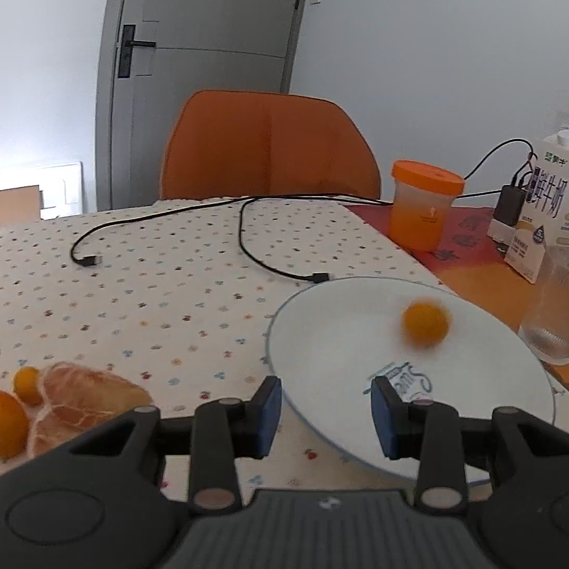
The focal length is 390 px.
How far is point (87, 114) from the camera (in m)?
1.252
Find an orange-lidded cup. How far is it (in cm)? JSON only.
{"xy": [425, 206], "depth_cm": 48.7}
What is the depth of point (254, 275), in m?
0.383
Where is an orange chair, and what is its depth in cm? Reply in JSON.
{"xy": [271, 149], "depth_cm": 78.1}
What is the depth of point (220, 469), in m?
0.068
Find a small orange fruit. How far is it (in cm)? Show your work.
Position in the image: (426, 323)
Edges: (423, 349), (428, 298)
Span in pixels = √((428 − 423)² + (349 − 298)²) = 51 px
Physical span ≈ 4.1 cm
Depth = focal length × physical span ÷ span in pixels = 390 × 4.1 ÷ 51 = 31.4 cm
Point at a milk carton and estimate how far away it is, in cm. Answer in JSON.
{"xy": [552, 206], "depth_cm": 45.1}
